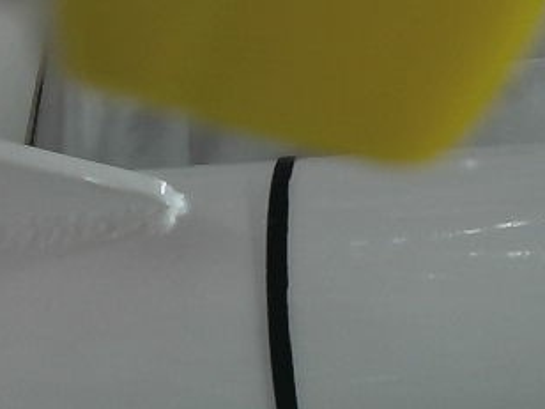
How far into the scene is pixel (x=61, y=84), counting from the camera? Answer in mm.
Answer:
692 mm
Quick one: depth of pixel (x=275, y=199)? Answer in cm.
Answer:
28.5 cm
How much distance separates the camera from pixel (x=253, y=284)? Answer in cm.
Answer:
27.1 cm
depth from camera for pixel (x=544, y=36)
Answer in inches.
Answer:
28.6 in
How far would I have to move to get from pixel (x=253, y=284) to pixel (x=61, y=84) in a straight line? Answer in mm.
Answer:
470 mm
